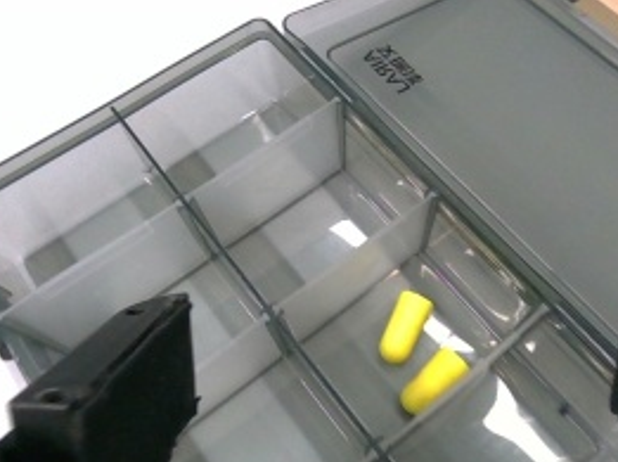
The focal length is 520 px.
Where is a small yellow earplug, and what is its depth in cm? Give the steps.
Position in the image: (446, 368)
Endpoints: (404, 409), (458, 356)
Apparent size = √((458 - 404)² + (409 - 356)²) = 76 px
Real size ≈ 2.5 cm
Depth = focal length · real size / apparent size = 520 · 2.5 / 76 = 17.1 cm
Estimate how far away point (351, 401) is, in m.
0.178
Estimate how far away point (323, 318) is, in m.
0.181
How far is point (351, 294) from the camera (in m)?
0.182
